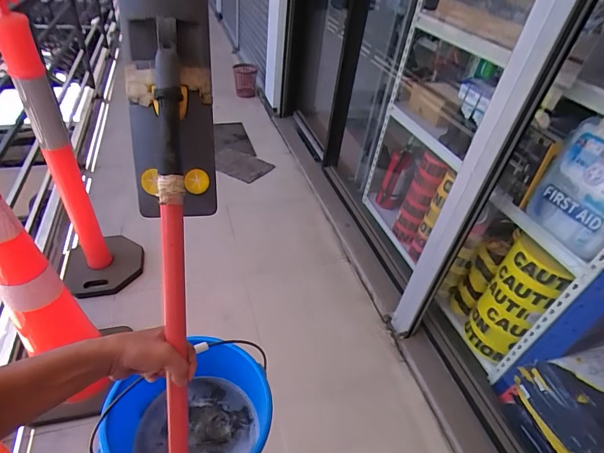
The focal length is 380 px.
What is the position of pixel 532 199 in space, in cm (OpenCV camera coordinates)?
(68.6, -7.2, 119.9)

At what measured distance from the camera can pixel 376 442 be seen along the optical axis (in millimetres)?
1266

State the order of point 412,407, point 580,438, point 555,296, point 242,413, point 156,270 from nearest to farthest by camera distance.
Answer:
point 242,413
point 580,438
point 555,296
point 412,407
point 156,270

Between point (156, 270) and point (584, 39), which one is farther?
point (156, 270)

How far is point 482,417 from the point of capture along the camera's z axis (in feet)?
4.233

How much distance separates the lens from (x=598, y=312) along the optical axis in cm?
106.0

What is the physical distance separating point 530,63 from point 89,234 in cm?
177.8

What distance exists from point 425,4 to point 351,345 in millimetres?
1392

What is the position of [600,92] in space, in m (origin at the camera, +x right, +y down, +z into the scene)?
(0.780, -0.344, 1.098)

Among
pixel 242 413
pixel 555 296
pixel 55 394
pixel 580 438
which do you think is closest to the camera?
pixel 55 394

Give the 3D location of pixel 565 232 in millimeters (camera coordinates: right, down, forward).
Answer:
(726, 25, 1110)

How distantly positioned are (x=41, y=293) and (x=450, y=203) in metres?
1.289

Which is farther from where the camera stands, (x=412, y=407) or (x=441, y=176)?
(x=441, y=176)

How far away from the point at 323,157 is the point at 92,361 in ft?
7.673

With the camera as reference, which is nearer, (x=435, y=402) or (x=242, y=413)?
(x=242, y=413)

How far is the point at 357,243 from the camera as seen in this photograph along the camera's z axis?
203.1 cm

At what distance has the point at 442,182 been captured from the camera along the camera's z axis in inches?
63.61

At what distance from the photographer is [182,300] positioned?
16.75 inches

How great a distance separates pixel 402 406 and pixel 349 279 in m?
0.650

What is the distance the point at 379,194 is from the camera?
2.111 m

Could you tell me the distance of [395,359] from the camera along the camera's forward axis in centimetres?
153.6

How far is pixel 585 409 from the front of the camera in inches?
41.54

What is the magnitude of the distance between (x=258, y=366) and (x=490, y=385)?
44.12 inches
